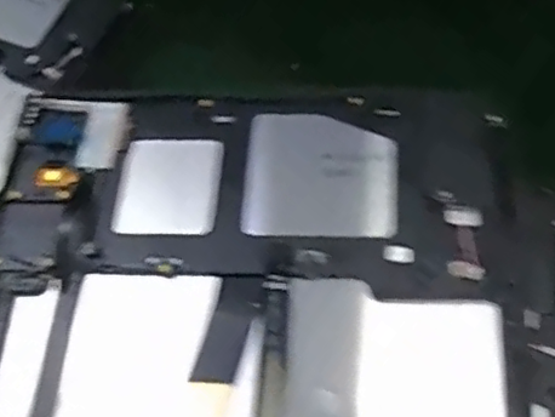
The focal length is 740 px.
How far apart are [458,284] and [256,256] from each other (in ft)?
0.18

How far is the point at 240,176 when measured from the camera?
0.22 meters

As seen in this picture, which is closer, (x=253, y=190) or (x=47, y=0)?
(x=253, y=190)

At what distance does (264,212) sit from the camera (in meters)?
0.21

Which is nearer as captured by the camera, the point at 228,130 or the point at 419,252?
the point at 419,252

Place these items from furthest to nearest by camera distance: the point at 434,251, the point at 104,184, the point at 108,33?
1. the point at 108,33
2. the point at 104,184
3. the point at 434,251

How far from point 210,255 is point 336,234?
35 mm

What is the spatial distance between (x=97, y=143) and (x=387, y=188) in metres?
0.09

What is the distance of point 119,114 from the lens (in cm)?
23.2

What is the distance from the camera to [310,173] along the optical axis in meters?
0.22

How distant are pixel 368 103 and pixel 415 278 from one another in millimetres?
57

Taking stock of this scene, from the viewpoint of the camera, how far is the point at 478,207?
201 millimetres

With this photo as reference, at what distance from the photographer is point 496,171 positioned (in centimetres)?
20.8

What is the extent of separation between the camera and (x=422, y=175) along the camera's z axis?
208mm

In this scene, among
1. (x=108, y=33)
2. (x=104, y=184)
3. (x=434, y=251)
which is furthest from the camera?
(x=108, y=33)

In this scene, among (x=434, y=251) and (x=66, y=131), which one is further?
(x=66, y=131)

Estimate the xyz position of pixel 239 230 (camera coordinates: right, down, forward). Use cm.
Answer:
(-1.1, 0.6, 20.9)

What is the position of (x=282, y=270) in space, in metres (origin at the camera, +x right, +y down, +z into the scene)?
(0.002, 0.017, 0.200)

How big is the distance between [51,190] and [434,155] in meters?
0.11

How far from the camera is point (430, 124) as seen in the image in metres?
0.22

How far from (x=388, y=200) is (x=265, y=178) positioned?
0.119 ft

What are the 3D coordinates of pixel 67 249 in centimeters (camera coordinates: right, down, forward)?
(-5.8, 1.1, 21.1)

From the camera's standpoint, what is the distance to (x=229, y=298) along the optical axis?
20.2cm
